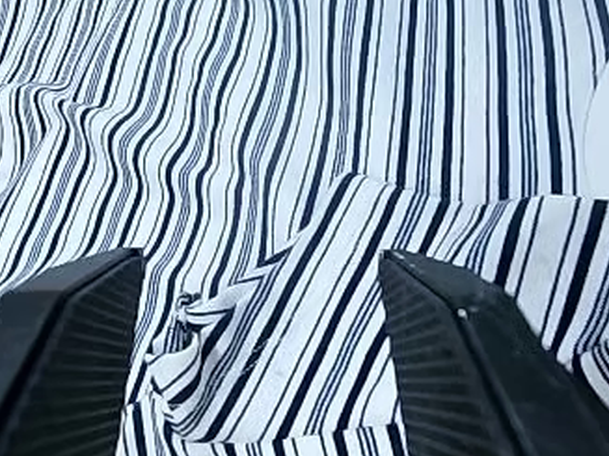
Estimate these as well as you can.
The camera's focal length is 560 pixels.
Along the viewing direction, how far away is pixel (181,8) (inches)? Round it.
12 inches
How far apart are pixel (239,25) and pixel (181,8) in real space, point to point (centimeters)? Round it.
4 centimeters
